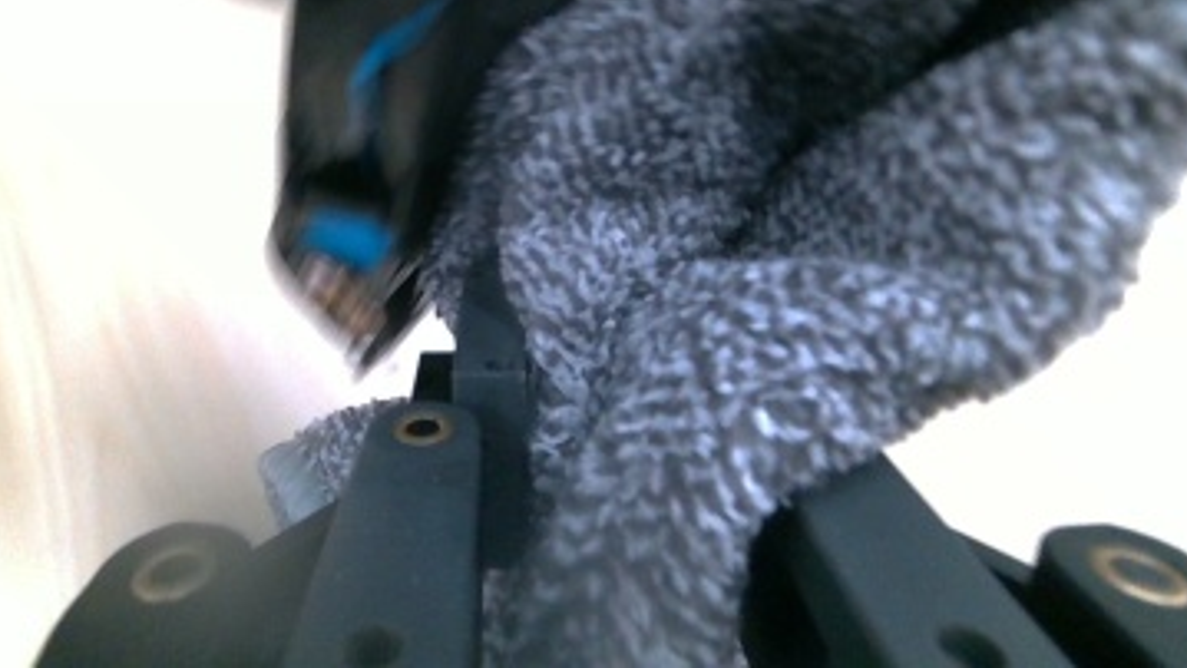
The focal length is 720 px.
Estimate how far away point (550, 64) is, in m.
0.08
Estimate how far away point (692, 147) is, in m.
0.08
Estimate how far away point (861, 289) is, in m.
0.07
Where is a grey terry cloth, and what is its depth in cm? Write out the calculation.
Position in the image: (831, 153)
Endpoints: (431, 271), (1132, 271)
Size in pixels = 1132 - 431 = 701 px
Actual size ~ 7.3 cm
Depth = focal length * actual size / size in pixels = 720 * 7.3 / 701 = 7.5 cm
